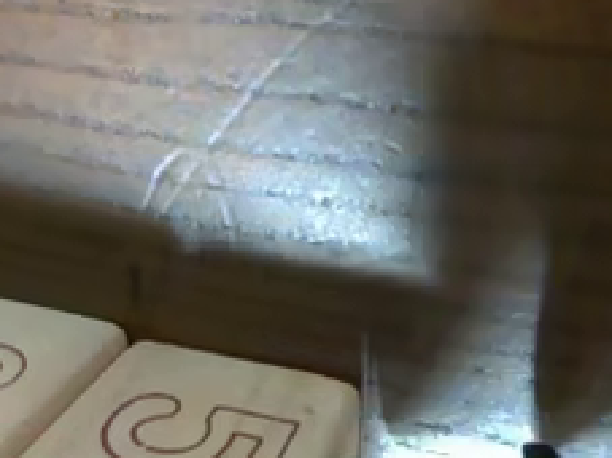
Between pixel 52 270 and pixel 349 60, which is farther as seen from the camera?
pixel 52 270

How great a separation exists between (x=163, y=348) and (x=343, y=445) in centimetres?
2.6

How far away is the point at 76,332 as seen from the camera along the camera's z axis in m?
0.11

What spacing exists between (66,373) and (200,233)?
2.2cm

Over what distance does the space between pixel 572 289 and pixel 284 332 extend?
0.03m

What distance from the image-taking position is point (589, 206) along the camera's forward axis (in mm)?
89

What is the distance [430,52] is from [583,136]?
18 millimetres

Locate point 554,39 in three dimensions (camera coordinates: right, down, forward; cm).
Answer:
(2.5, -1.9, 8.4)

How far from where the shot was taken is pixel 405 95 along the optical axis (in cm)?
9.1

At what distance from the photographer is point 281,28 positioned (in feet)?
0.30

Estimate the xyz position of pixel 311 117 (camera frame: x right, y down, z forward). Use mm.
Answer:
(1, -12, 95)

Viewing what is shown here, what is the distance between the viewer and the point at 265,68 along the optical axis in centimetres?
9.5

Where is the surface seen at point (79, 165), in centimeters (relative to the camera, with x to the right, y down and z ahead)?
(-2.6, -0.7, 10.6)

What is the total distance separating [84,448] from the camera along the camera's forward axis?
3.66 inches

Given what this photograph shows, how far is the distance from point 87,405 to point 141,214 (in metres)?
0.02

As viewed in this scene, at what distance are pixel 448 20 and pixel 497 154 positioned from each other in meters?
0.01

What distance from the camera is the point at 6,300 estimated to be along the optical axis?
115mm

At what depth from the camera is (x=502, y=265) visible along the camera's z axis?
0.10 meters

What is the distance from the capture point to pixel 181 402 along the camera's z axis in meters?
0.10
